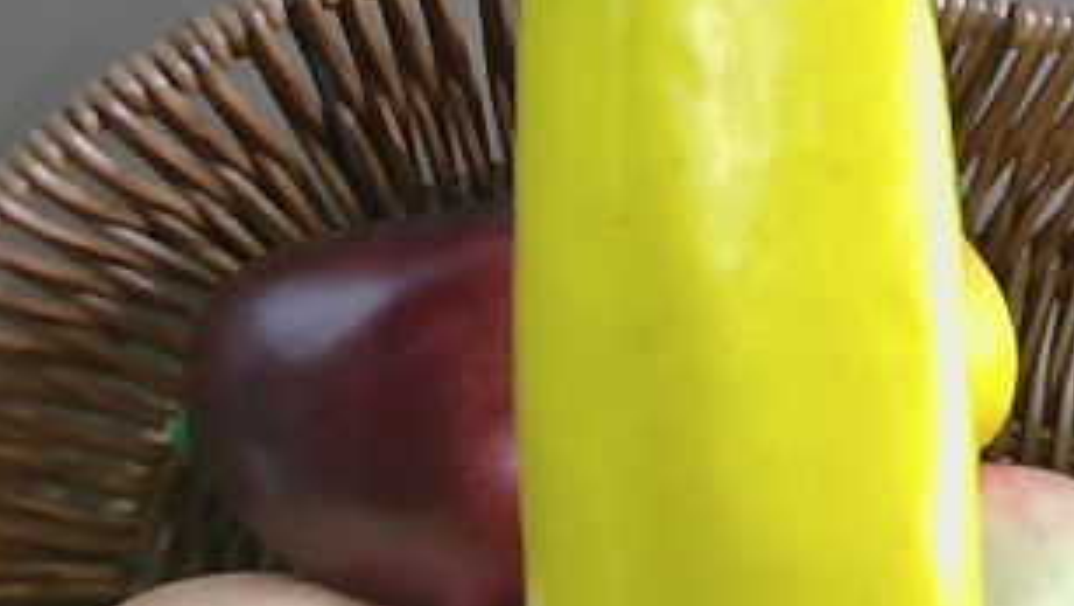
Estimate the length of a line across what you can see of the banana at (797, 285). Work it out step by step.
Actual size ≈ 3.3 cm
Opposite edges: (517, 302), (960, 276)
Size in pixels = √((960 - 517)² + (302 - 276)²) = 444 px
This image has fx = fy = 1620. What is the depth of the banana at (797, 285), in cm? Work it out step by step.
Distance from the camera = focal length × actual size / size in pixels = 1620 × 3.3 / 444 = 12.0 cm
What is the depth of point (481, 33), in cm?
24.9
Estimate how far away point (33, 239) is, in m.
0.24
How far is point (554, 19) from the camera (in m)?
0.12
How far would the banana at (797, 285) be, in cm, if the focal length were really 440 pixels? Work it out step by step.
Distance from the camera = focal length × actual size / size in pixels = 440 × 3.3 / 444 = 3.3 cm
